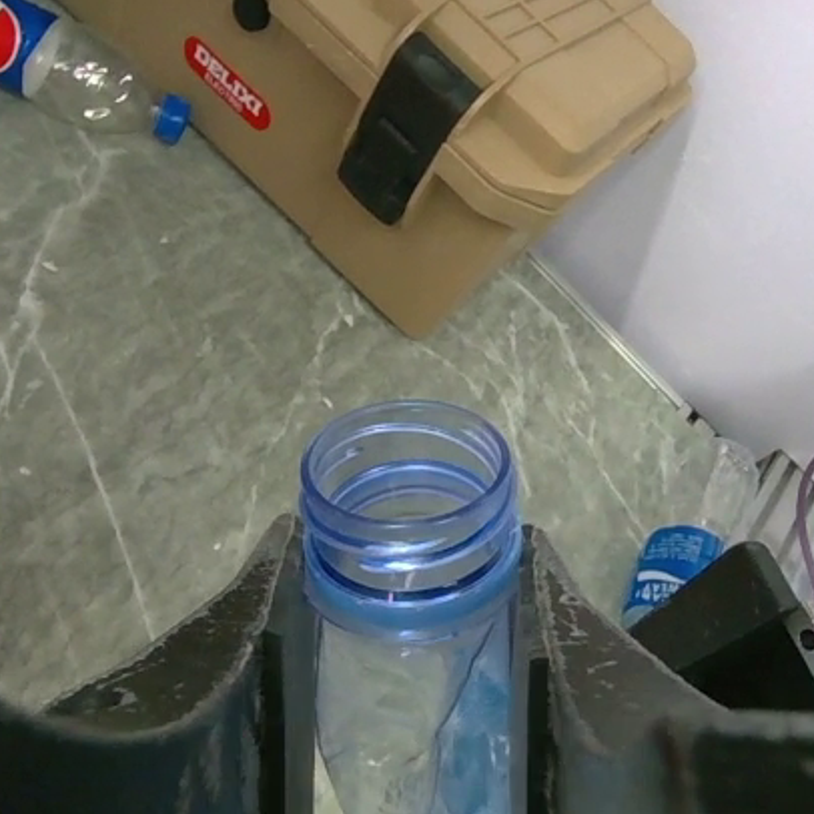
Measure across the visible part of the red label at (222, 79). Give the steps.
True size ≈ 7.6 cm
Opposite edges: (186, 45), (269, 123)
Apparent size = √((269 - 186)² + (123 - 45)²) = 114 px
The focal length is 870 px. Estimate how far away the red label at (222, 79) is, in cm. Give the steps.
Distance = focal length · true size / apparent size = 870 · 7.6 / 114 = 58.0 cm
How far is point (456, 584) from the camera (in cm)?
12.4
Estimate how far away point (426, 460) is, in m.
0.134
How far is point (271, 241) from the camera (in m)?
0.617
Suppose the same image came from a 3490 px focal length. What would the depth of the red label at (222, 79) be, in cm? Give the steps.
Distance = focal length · true size / apparent size = 3490 · 7.6 / 114 = 232.7 cm
